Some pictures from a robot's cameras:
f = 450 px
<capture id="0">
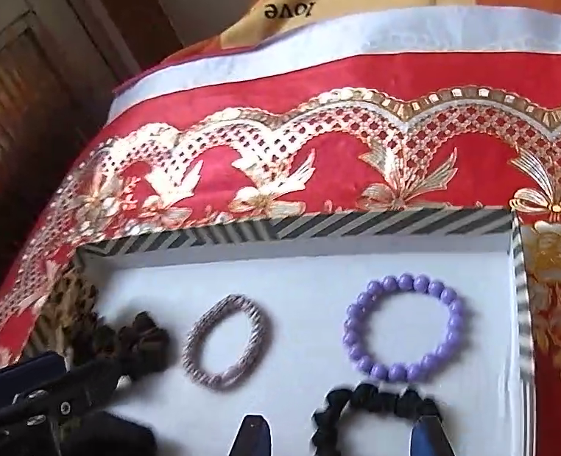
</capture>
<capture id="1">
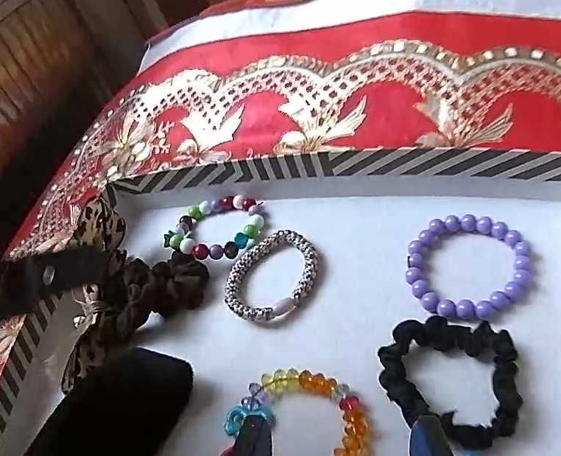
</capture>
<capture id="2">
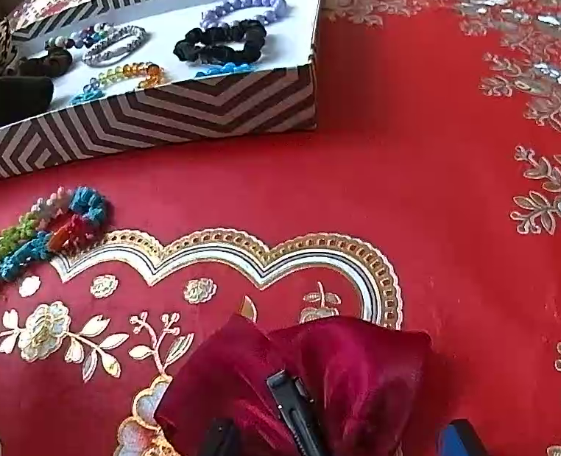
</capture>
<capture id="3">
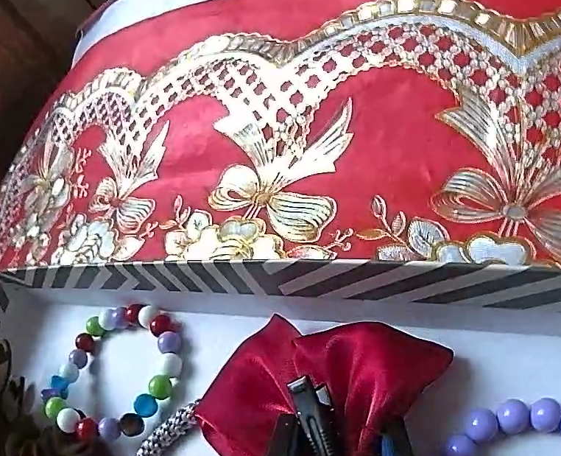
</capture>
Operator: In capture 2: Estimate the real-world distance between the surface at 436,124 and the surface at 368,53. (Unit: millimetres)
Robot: 87 mm
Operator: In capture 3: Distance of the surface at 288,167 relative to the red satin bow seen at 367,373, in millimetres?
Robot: 114 mm
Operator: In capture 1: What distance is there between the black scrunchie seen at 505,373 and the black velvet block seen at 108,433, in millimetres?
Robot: 184 mm
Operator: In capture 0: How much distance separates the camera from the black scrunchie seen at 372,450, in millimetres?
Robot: 195 mm
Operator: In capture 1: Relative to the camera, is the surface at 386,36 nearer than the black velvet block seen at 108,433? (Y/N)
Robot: N
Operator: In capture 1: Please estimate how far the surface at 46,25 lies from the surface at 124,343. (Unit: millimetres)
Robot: 549 mm
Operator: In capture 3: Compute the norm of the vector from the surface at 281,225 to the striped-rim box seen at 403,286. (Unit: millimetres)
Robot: 81 mm
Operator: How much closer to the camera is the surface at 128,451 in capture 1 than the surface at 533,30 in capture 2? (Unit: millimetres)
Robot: 93 mm
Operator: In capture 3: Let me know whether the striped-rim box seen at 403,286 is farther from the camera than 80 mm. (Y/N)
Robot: Y
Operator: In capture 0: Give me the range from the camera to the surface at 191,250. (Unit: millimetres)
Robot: 325 mm
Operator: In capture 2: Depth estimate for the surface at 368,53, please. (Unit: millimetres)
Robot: 272 mm
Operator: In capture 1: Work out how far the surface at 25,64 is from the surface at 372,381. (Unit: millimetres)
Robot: 631 mm
